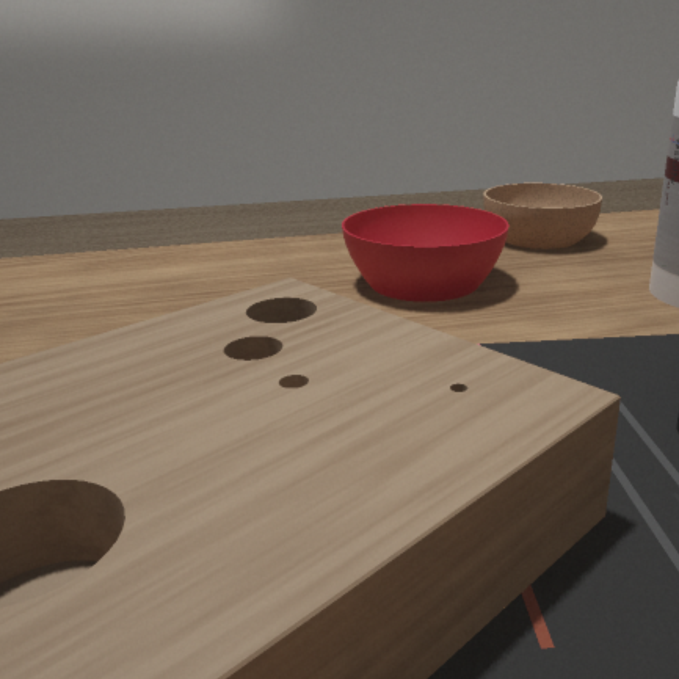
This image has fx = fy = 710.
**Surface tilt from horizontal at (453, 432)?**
Roughly 0 degrees

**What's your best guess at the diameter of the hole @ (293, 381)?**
Roughly 0.8 centimeters

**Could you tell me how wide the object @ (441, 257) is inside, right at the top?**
Roughly 7.9 centimeters

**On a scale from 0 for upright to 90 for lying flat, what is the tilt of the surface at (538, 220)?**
Roughly 6 degrees

